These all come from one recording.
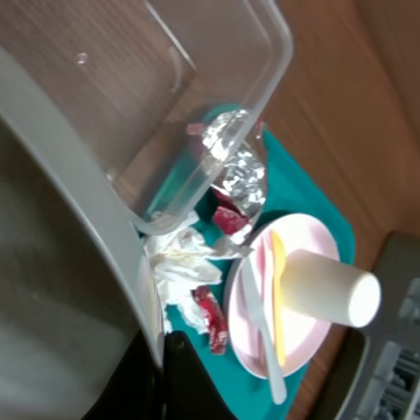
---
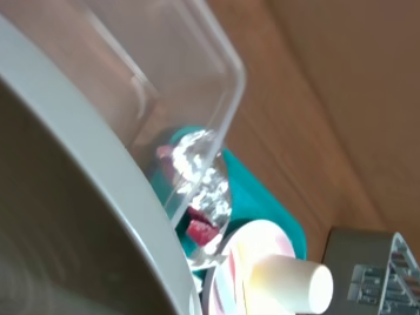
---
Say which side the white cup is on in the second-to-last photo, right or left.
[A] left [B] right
[B] right
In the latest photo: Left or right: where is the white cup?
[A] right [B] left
[A] right
